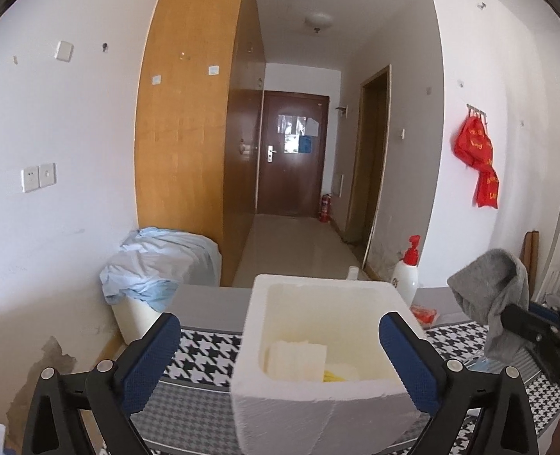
Tell me the distance between the white foam box at 316,414 and the white folded cloth at 297,359.
A) 2.5 inches
B) 4.5 inches

B)

In this picture, how far from the camera is the spot at 127,88?
A) 70.8 inches
B) 12.4 inches
C) 22.2 inches
D) 39.7 inches

D)

Could you estimate how far the spot at 446,268 is from the camera?
A) 35.7 inches
B) 87.3 inches
C) 55.8 inches

C)

